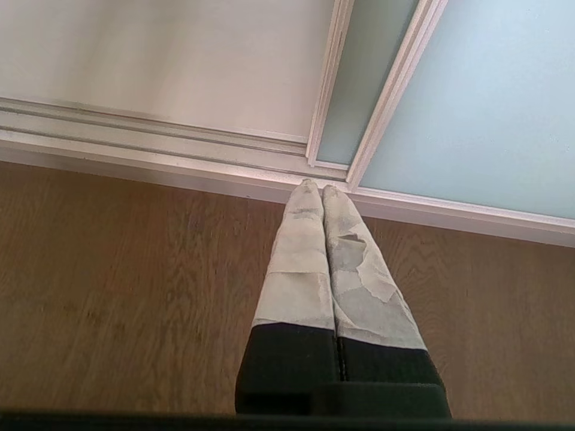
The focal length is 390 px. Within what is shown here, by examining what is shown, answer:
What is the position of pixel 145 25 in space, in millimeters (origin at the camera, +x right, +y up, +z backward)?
(-308, 412, -824)

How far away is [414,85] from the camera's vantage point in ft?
1.489

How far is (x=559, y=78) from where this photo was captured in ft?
1.388

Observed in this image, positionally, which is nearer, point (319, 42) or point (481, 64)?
point (481, 64)

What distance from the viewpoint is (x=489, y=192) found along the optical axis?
65.4 cm

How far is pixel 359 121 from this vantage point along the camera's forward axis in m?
0.581

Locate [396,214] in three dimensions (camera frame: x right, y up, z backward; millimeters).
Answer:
(212, 2, -762)

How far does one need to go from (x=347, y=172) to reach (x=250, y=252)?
238 millimetres

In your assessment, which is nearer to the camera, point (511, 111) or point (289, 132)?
point (511, 111)

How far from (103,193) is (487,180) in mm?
696

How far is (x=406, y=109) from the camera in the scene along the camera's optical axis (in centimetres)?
49.4

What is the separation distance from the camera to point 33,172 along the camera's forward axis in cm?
75.3

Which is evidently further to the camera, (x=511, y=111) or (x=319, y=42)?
(x=319, y=42)

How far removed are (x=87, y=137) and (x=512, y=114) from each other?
2.281 feet

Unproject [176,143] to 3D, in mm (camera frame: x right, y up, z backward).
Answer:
(-210, 135, -723)

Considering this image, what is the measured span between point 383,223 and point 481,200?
7.17 inches

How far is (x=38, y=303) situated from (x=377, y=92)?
657 millimetres

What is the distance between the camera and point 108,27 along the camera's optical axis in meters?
0.813

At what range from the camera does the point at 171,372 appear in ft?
2.091

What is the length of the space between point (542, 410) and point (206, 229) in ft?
2.289

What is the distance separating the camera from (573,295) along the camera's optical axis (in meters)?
0.779
